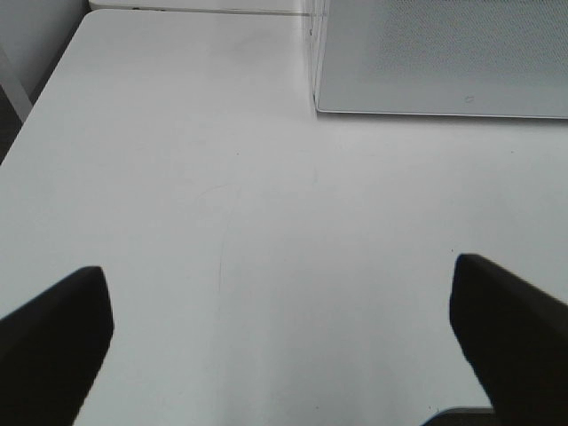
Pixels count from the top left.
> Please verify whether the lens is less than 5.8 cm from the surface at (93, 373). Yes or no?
No
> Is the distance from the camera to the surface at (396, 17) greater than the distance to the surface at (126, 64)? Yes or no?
No
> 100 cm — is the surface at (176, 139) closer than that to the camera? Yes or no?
Yes
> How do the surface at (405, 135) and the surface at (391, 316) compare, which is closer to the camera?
surface at (391, 316)
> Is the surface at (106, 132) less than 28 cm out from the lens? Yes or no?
No
